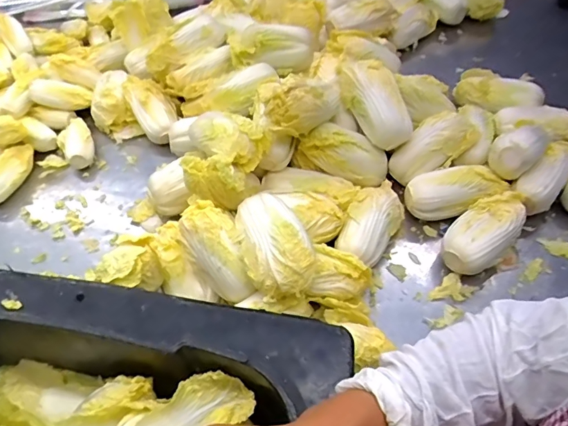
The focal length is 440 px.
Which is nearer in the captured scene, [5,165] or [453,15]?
[5,165]

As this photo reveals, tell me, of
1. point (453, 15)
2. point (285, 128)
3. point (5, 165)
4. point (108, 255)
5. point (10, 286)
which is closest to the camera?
point (10, 286)

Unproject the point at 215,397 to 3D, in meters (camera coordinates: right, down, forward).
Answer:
(-0.068, 0.183, 0.438)

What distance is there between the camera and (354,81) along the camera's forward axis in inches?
25.64

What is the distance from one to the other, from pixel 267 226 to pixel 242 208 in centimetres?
5.2

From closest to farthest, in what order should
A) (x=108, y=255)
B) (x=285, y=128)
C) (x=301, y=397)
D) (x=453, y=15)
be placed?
(x=301, y=397) < (x=108, y=255) < (x=285, y=128) < (x=453, y=15)

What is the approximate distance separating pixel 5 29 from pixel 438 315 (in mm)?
945

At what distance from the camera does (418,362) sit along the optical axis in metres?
0.327

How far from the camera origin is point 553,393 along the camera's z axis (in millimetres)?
290

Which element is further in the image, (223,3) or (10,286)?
(223,3)

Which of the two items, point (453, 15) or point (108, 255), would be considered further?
point (453, 15)

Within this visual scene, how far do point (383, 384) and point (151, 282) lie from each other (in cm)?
32.7

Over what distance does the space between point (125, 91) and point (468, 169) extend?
0.595 meters

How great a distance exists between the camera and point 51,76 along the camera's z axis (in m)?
0.876

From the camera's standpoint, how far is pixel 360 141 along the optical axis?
25.96 inches

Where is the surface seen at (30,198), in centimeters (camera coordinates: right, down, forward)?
(-43.2, -2.4, 75.1)

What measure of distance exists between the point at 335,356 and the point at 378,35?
0.622 metres

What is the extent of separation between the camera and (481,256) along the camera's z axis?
584 millimetres

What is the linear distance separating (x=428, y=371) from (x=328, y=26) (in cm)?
66.9

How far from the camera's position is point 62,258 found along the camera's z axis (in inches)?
26.72

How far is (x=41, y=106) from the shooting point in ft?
2.672

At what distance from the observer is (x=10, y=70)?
33.02 inches

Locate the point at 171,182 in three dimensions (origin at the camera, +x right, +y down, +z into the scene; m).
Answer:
(-0.172, -0.046, 0.677)
